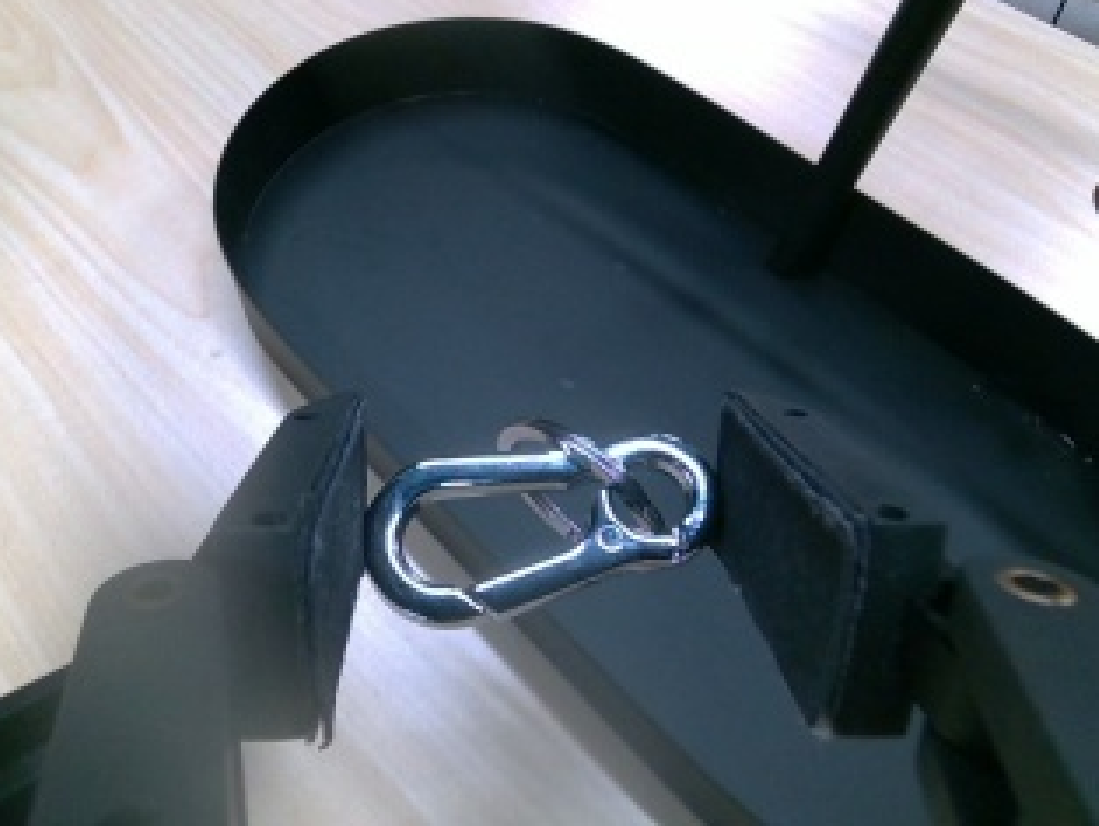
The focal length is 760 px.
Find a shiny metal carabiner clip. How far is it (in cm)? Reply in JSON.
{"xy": [617, 547], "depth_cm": 8.9}
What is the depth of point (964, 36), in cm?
32.0
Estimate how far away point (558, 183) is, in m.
0.259
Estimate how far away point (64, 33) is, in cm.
29.7
